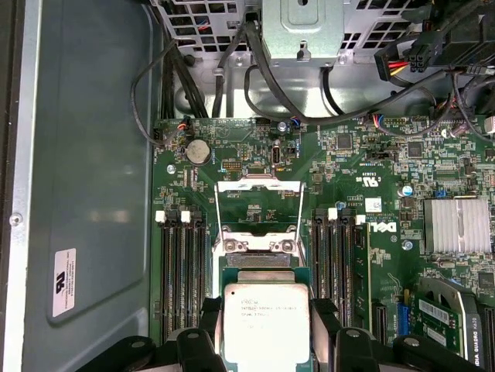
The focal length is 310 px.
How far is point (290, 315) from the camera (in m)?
0.147
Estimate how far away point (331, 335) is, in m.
0.113
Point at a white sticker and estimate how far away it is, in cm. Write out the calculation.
Pixel: (64, 273)
Opposite edges: (63, 312), (65, 251)
Span in pixels = √((65 − 63)² + (312 − 251)²) = 61 px
Real span ≈ 3.0 cm
Depth = focal length × real span / span in pixels = 310 × 3.0 / 61 = 15.2 cm
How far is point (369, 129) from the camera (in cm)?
25.6
